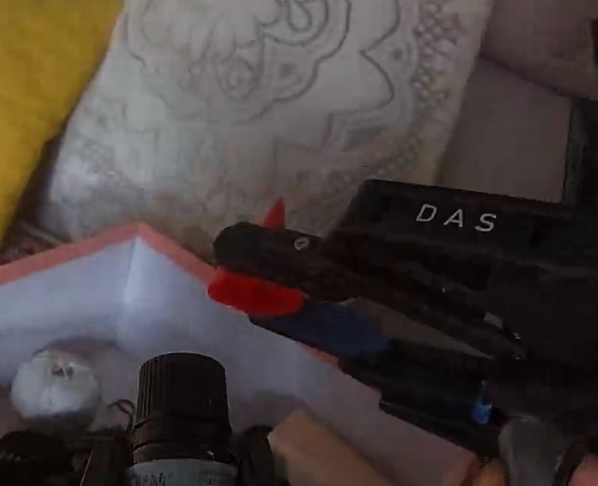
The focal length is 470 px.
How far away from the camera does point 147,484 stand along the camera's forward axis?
8.6 centimetres

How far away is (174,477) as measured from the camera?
0.09 metres

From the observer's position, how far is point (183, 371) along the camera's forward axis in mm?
114

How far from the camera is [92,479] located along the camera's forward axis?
0.273 ft

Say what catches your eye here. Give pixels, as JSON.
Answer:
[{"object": "lace pillow", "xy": [287, 14]}, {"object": "grey ball", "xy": [56, 380]}]

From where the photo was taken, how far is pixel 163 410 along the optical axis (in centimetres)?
10.2

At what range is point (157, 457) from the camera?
0.09 metres
